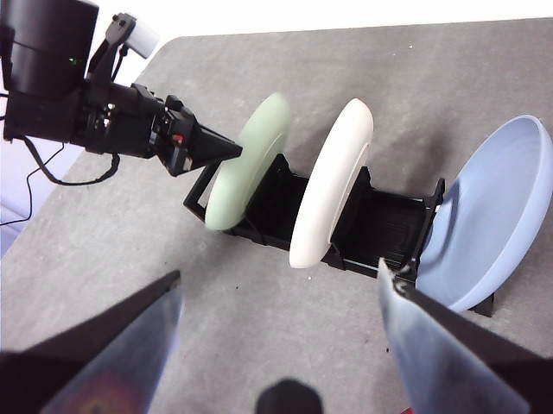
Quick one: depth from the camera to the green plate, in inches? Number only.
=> 17.4
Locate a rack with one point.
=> [380, 228]
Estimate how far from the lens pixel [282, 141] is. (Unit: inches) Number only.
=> 20.0
